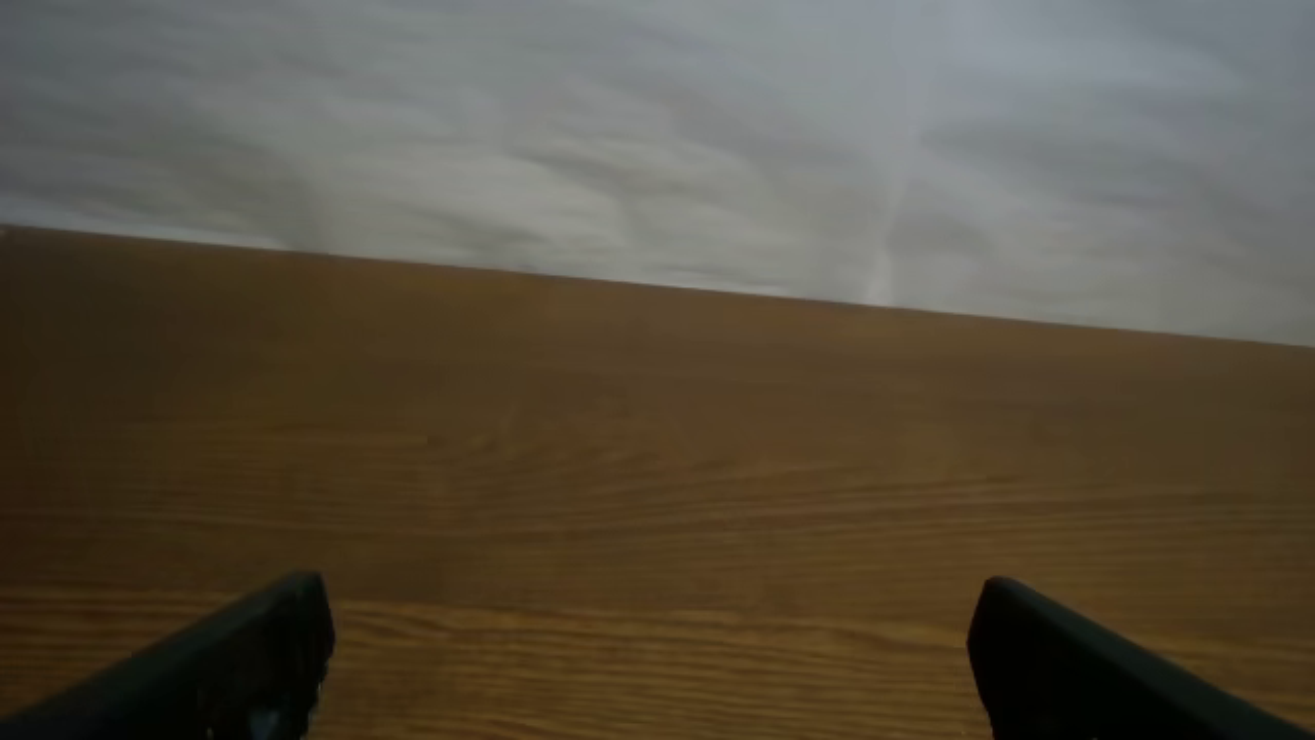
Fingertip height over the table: 0.174 m
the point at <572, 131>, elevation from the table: 0.131 m
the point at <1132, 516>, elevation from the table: 0.000 m
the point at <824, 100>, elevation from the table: 0.179 m
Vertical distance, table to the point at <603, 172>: 0.099 m
